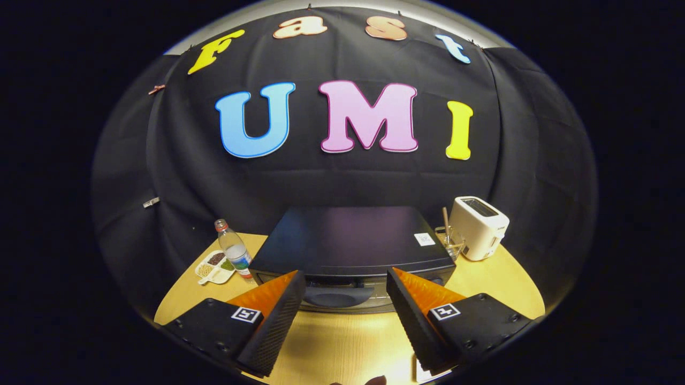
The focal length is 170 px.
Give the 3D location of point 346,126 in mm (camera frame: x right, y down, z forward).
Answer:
(-3, -268, 548)

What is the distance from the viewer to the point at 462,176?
649 millimetres

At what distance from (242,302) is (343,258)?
8.04 inches

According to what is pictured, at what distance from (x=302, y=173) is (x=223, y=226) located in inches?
14.20

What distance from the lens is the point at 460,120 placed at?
1.800 feet

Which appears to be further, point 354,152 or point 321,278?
point 354,152

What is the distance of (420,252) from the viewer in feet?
0.864

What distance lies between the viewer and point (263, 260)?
0.809ft

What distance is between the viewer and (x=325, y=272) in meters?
0.231

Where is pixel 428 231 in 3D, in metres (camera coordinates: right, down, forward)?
(0.169, 0.088, 0.326)

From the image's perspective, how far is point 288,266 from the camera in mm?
241

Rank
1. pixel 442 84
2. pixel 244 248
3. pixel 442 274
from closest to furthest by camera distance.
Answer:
pixel 442 274 → pixel 244 248 → pixel 442 84

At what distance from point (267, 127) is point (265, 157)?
12.9 centimetres

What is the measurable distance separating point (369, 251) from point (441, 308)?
0.224 meters

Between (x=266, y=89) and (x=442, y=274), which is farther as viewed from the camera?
(x=266, y=89)

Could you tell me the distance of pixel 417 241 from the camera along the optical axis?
29.6cm

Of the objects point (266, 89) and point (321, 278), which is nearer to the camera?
point (321, 278)

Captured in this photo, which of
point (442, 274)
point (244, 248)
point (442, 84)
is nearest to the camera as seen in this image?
point (442, 274)

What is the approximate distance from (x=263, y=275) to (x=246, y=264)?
161mm

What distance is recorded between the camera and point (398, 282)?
0.113 metres

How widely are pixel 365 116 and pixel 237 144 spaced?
495 millimetres

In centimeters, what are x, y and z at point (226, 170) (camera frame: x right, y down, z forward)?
(-49.8, -11.5, 57.2)

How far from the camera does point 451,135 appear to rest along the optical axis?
0.572 metres
